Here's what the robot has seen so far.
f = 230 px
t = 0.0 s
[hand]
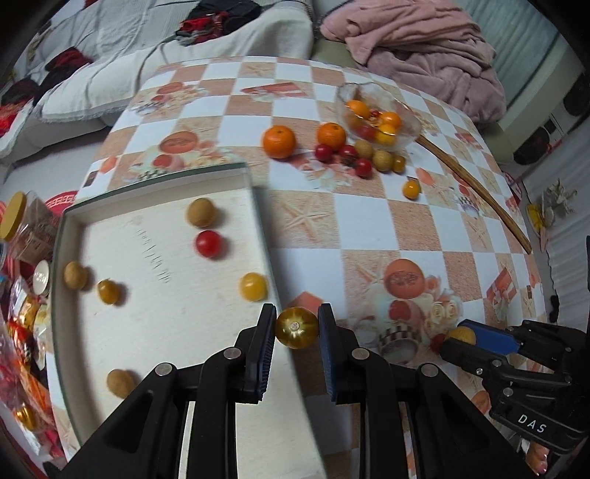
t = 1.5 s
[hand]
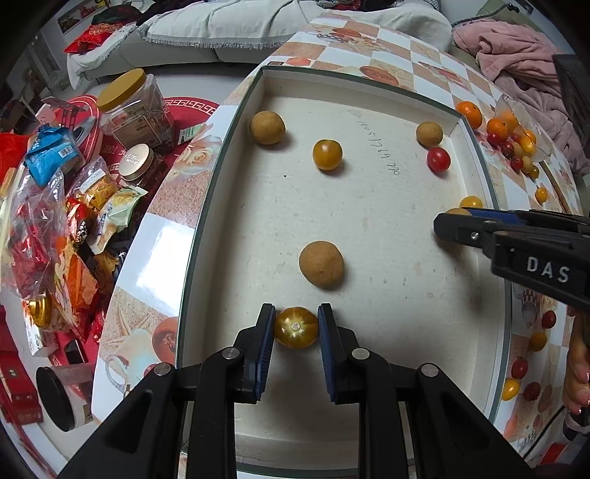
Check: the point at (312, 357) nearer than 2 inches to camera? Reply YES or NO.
NO
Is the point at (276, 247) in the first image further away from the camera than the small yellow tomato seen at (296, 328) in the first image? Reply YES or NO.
YES
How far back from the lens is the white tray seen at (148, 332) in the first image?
The white tray seen at (148, 332) in the first image lies at roughly 5.9 inches from the camera.
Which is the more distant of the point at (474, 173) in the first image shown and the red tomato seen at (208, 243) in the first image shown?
Of the point at (474, 173) in the first image shown and the red tomato seen at (208, 243) in the first image shown, the more distant from the viewpoint is the point at (474, 173) in the first image shown.
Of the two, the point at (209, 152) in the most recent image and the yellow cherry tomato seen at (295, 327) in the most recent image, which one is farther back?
Comparing how far the point at (209, 152) in the most recent image and the yellow cherry tomato seen at (295, 327) in the most recent image are from the camera, the farther is the point at (209, 152) in the most recent image.
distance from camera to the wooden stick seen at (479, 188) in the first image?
Measured from the camera, the wooden stick seen at (479, 188) in the first image is 11.3 inches away.
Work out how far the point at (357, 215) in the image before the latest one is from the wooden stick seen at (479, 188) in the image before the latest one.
Between the point at (357, 215) in the image before the latest one and the wooden stick seen at (479, 188) in the image before the latest one, the distance is 10.5 inches.
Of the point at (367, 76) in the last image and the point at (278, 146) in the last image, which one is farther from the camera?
Between the point at (367, 76) in the last image and the point at (278, 146) in the last image, the one that lies farther from the camera is the point at (367, 76) in the last image.
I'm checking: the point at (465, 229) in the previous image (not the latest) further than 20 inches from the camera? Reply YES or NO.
NO
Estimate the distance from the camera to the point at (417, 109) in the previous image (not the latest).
The point at (417, 109) in the previous image (not the latest) sits 13.9 inches from the camera.
